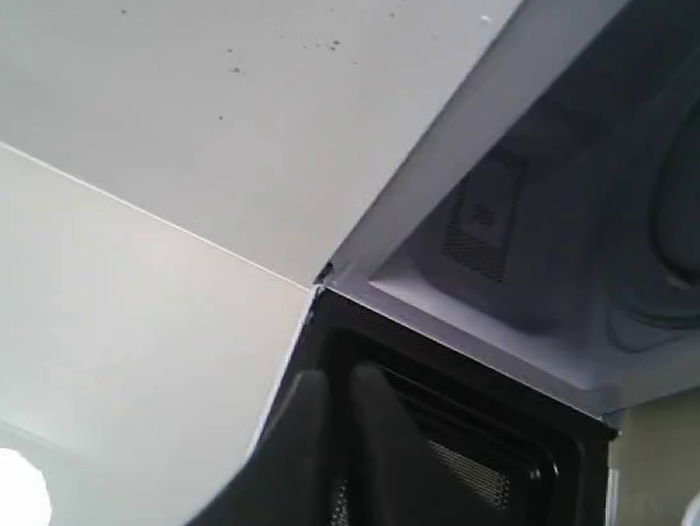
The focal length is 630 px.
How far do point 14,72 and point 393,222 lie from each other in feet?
2.220

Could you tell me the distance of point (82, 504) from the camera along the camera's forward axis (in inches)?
32.78

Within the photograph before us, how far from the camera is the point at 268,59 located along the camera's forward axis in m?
0.665

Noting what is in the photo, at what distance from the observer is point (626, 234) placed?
18.89 inches

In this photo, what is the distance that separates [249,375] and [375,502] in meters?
0.881

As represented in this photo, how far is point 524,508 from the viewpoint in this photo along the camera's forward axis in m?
0.421

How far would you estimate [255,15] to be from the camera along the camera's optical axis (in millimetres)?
622

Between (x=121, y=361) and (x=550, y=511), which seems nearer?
(x=550, y=511)

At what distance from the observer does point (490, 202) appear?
0.543 m

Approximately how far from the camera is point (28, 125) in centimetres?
90.2

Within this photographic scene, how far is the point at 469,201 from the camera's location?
1.756 feet

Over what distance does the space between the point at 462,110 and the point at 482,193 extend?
27.8 cm

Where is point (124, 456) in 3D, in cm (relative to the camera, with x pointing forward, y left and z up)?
(86.0, 30.7, -26.2)

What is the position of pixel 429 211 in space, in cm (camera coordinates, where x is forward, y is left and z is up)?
(34.2, -4.3, 2.8)

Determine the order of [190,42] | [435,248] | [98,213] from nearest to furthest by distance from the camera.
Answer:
1. [435,248]
2. [190,42]
3. [98,213]

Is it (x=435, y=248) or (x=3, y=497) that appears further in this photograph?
(x=3, y=497)

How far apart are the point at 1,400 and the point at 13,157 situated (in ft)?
1.149

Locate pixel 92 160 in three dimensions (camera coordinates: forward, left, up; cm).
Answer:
(92.7, 38.3, 15.3)

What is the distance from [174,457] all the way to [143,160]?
16.43 inches

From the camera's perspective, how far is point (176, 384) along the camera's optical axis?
35.45 inches

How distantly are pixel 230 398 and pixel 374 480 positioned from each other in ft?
2.851

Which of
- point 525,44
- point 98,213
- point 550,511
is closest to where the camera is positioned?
point 525,44

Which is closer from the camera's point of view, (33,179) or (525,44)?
(525,44)
